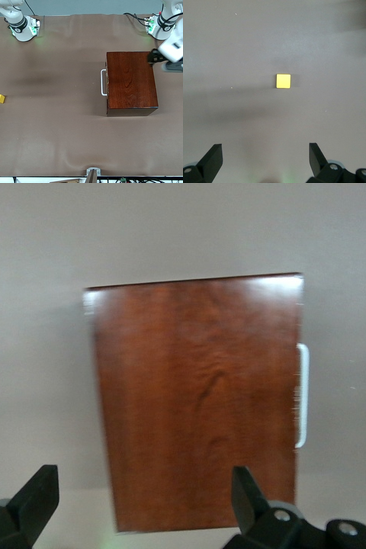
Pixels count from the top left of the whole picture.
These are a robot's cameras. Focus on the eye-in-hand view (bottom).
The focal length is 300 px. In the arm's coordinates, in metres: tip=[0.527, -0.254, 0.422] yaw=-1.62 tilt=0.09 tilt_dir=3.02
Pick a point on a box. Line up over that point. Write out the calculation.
Box: pixel (199, 404)
Where the gripper would land: (156, 388)
Gap right in the image ≈ 0.055 m
Gap up in the image ≈ -0.022 m
Image right, in the arm's axes = (cos(yaw), sin(yaw)) = (cos(-1.62), sin(-1.62)) = (-0.049, -0.999)
Image up, in the arm's axes = (-sin(yaw), cos(yaw)) = (0.999, -0.049)
Move = gap right × image right + gap up × image up = 0.055 × (-0.049, -0.999) + (-0.022) × (0.999, -0.049) = (-0.025, -0.054) m
Goal = tip + move = (0.527, -0.254) + (-0.025, -0.054) = (0.502, -0.308) m
Distance to move = √((-0.025)² + (-0.054)²) = 0.060 m
Lined up to begin with (within 0.02 m)? 0.060 ≥ 0.02, so no
